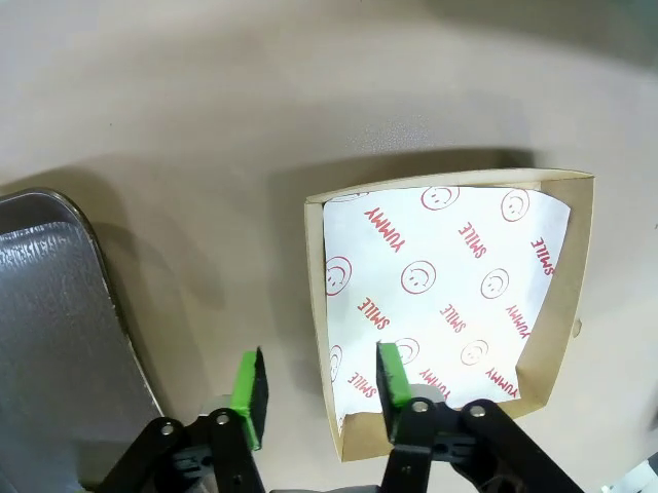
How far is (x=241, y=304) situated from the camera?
0.172 meters

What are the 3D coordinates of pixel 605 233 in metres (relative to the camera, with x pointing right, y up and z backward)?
(0.170, 0.011, -0.184)

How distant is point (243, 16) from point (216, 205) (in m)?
0.082

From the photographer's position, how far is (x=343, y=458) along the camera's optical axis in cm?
17.7

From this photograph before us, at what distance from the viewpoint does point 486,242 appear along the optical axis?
0.172m

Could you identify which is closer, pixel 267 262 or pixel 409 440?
pixel 409 440

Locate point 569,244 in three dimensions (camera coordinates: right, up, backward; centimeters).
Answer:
(12.0, 0.3, -15.9)

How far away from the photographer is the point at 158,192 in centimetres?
14.9

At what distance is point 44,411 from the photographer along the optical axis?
0.595 ft

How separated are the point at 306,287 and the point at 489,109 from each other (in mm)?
120

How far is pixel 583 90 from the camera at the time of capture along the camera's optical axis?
0.152m

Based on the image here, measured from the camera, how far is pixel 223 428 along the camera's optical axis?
0.319 ft

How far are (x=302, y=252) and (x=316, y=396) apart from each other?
0.087m

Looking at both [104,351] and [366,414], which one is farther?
[366,414]

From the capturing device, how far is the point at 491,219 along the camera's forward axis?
0.168 m

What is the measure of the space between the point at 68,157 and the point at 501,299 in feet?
0.757

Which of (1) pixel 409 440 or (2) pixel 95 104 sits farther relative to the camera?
(2) pixel 95 104
